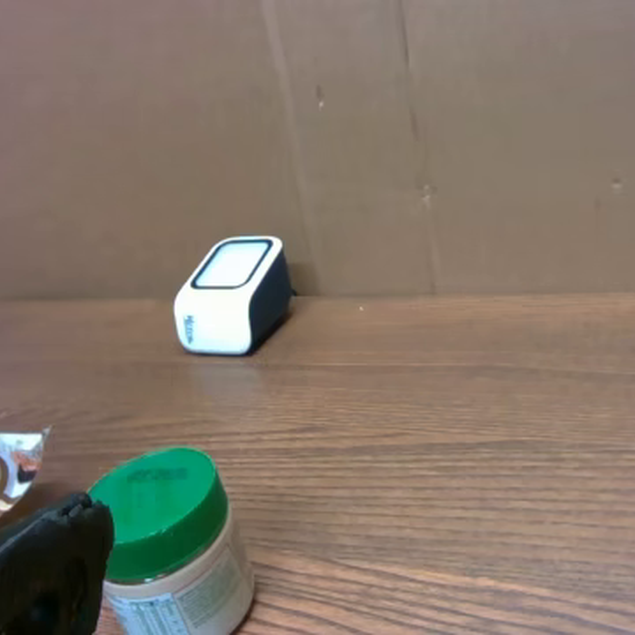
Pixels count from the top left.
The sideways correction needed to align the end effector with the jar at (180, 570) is 102mm to the left.
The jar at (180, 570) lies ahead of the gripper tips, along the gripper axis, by 114mm.
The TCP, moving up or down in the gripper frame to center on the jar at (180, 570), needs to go 142mm down.
